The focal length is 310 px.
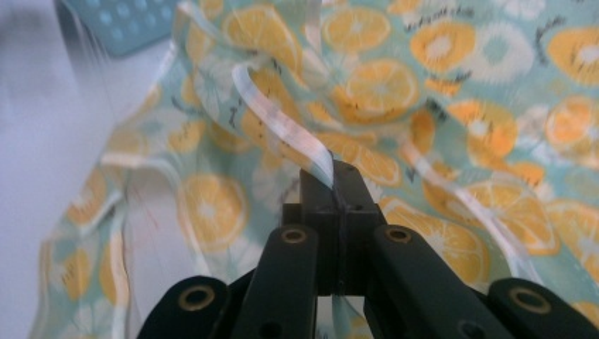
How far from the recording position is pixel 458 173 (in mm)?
186

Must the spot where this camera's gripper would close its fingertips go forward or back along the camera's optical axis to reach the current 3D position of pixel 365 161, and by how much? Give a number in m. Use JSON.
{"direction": "forward", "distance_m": 0.084}

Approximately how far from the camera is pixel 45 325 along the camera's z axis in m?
0.173

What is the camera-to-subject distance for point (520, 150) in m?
0.189

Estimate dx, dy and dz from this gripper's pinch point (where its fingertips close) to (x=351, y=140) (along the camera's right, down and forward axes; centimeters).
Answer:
(2.6, -2.6, 9.3)

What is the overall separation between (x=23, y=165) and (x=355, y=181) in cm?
26.0

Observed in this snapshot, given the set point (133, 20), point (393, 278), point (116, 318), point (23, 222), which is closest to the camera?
point (393, 278)

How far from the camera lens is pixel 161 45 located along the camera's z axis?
10.93 inches

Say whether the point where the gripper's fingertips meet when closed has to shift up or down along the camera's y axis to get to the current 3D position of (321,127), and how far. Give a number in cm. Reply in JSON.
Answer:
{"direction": "up", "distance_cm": 3.5}

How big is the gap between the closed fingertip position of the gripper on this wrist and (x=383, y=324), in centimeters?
5.3

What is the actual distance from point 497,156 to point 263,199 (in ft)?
0.484

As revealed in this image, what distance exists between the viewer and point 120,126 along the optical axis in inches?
9.18

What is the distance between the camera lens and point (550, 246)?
0.526 ft

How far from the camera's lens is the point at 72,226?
200 mm

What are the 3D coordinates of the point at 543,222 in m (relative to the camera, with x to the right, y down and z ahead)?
(0.133, 0.029, 0.165)

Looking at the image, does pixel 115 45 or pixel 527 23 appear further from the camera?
pixel 115 45

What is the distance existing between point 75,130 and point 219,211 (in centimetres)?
14.7

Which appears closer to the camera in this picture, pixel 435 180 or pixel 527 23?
pixel 435 180

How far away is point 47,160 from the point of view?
0.229 meters

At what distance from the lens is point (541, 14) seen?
0.705ft

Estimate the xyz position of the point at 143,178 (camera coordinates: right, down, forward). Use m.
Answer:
(-0.102, 0.006, 0.200)

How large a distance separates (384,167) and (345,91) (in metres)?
0.062

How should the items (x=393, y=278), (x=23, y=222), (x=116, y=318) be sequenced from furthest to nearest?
(x=23, y=222)
(x=116, y=318)
(x=393, y=278)

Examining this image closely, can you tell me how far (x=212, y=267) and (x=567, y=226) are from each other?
19.6cm

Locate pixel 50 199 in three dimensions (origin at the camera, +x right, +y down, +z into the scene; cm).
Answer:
(-17.4, 2.2, 21.3)

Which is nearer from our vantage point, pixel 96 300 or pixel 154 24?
pixel 96 300

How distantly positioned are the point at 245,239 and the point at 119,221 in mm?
84
